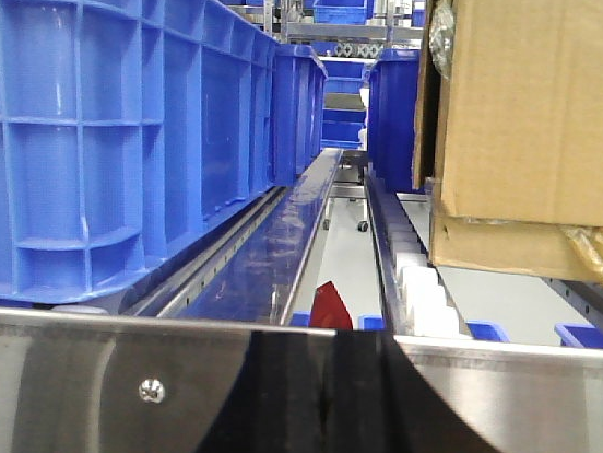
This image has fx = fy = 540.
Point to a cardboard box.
550,108
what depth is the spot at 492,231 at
33.0 centimetres or so.
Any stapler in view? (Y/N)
N.
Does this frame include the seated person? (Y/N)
N.
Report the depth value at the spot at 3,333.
Around 17.8 centimetres.
